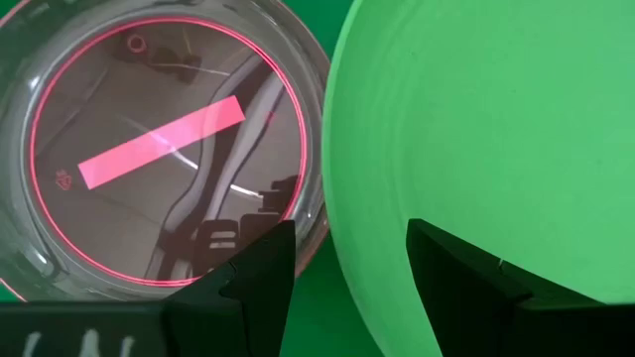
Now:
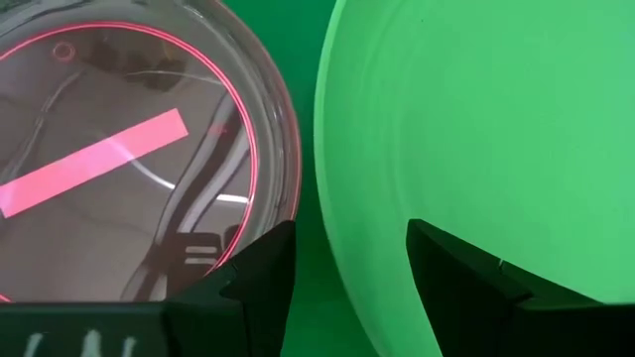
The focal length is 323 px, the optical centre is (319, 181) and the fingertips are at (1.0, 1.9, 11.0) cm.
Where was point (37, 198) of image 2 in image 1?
[113, 173]
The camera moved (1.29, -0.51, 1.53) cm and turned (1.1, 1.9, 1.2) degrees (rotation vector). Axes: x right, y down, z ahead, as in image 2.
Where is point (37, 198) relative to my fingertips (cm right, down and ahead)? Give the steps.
Match in image 1: (113, 173)
Lens distortion: small
Without the rotation = (113, 173) rotated by (-1.1, -1.9, -1.2) degrees = (98, 184)
Shift in x = 98 - 37 = 61 px
Pixels from centre = 98 - 319 = -221 px
Depth = (focal length * move right - pixels from centre * move ahead) / shift = (323 * 1.29 - (-221) * 1.53) / 61 = (416.67 - (-338.13)) / 61 = 754.8 / 61 = 12.4 cm
Right of the camera ≈ -11.0 cm
Down from the camera ≈ 0.7 cm
Offset = (right, down, depth) - fingertips = (-11.0, 0.7, 12.4) - (1.0, 1.9, 11.0) = (-12.0, -1.2, 1.4) cm
Is that point where the fingertips would close? no
